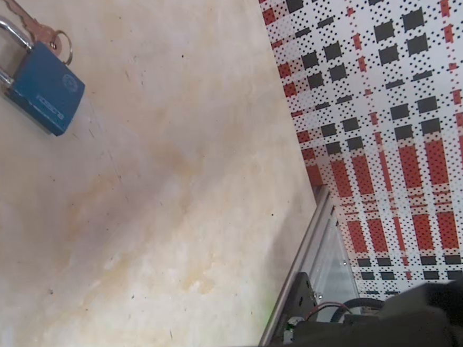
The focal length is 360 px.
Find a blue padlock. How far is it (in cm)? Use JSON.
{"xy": [45, 88], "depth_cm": 19.7}
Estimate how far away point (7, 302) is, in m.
0.183
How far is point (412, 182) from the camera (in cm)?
56.5
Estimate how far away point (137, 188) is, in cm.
26.5
